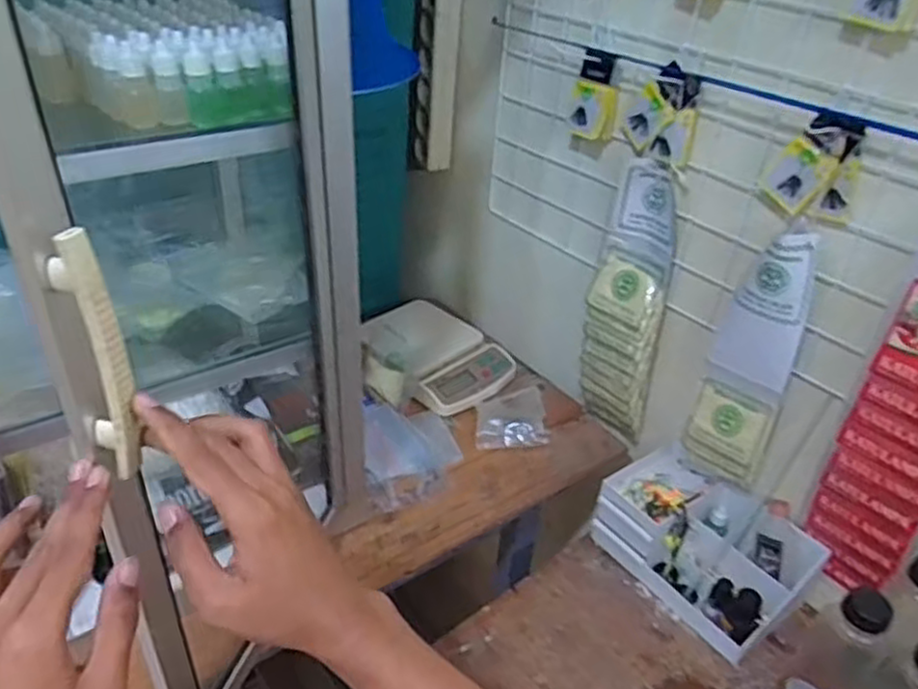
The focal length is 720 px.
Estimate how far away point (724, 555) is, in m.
0.83
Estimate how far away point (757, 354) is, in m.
0.80
